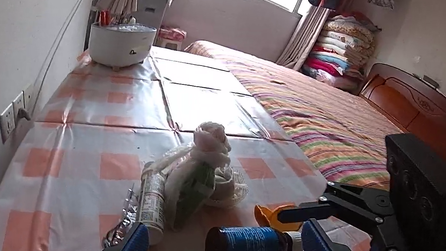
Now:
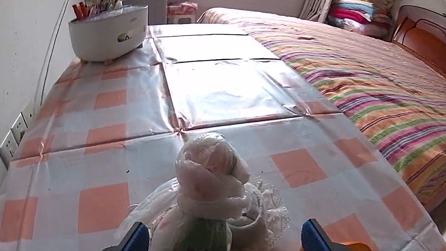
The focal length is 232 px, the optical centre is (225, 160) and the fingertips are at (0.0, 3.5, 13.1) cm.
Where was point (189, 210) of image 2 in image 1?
[198, 156]
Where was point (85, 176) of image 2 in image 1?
[104, 144]
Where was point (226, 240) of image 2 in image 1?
[213, 183]
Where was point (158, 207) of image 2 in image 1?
[174, 158]
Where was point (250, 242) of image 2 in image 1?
[222, 196]
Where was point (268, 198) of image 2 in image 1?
[235, 176]
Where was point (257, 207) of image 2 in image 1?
[230, 174]
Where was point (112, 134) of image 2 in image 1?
[124, 122]
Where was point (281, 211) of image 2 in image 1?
[243, 186]
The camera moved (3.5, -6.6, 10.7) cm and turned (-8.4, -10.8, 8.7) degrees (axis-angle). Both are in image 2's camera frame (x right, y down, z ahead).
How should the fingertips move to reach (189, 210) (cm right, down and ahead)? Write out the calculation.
Same point in image 1: (198, 156)
Lens distortion: small
With the camera's turn undone = (198, 156) rotated by (8.4, 10.8, -8.7) degrees = (239, 123)
Shift in y = 123 - 210 = -87 px
Pixels from centre = 123 - 160 = -37 px
Depth = (focal length * move down - pixels from centre * move ahead) / shift = (232 * (-6.6) - (-37) * 10.7) / (-87) = (-1531.2 - (-395.9)) / (-87) = -1135.3 / (-87) = 13.0 cm
Right of the camera = (x - centre x) * depth / focal length = (189 - 225) * 13.0 / 232 = -2.0 cm
Down from the camera = (y - centre y) * depth / focal length = (210 - 160) * 13.0 / 232 = 2.8 cm
From the fingertips = (right, down, depth) - fingertips = (-2.0, 2.8, 13.0) - (0.0, 3.5, 13.1) = (-2.0, -0.7, -0.1) cm
Between the fingers? maybe
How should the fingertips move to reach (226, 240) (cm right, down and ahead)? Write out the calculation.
Same point in image 1: (213, 183)
Lens distortion: small
With the camera's turn undone = (213, 183) rotated by (8.4, 10.8, -8.7) degrees = (258, 147)
Shift in y = 147 - 240 = -93 px
Pixels from centre = 147 - 160 = -13 px
Depth = (focal length * move down - pixels from centre * move ahead) / shift = (232 * (-6.6) - (-13) * 10.7) / (-93) = (-1531.2 - (-139.1)) / (-93) = -1392.1 / (-93) = 15.0 cm
Right of the camera ≈ 0.1 cm
Down from the camera ≈ 5.3 cm
From the fingertips = (right, down, depth) - fingertips = (0.1, 5.3, 15.0) - (0.0, 3.5, 13.1) = (0.1, 1.8, 1.9) cm
Between the fingers? no
